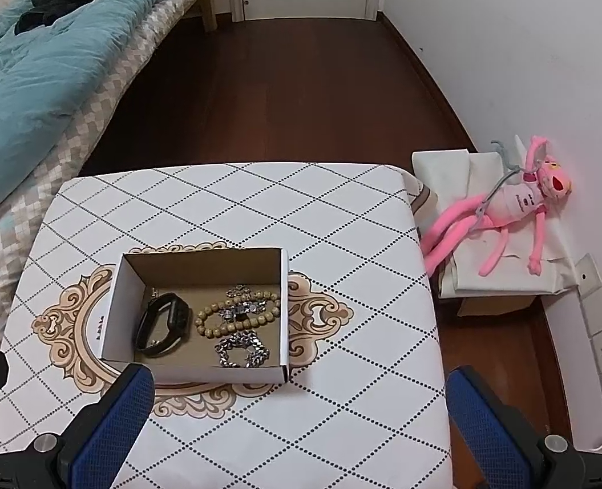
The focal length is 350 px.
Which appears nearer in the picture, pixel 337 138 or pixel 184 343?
pixel 184 343

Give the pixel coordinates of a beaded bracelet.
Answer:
(210, 327)

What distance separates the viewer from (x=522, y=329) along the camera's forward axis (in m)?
0.81

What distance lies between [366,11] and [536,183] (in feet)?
6.04

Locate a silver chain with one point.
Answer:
(241,352)

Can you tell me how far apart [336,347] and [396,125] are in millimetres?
1152

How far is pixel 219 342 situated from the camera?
0.35 metres

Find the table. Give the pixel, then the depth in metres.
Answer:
(244, 477), 0.280 metres

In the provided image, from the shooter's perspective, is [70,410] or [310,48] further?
[310,48]

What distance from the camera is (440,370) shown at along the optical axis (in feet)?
1.12

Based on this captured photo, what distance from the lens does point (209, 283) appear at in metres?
0.39

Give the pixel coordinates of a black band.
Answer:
[165, 324]

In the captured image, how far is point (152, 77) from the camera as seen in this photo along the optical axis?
5.042 feet

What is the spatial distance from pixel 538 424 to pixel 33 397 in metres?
1.03

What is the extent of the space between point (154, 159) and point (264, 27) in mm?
1281

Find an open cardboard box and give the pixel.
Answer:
(113, 301)

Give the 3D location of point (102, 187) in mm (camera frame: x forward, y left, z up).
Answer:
(492, 313, 95)

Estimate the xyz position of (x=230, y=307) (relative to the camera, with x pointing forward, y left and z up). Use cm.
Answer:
(37.3, 7.7, -6.8)

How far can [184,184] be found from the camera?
0.49 meters

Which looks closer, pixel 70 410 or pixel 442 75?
pixel 70 410

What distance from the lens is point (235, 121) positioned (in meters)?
1.29

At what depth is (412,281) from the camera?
0.40 metres
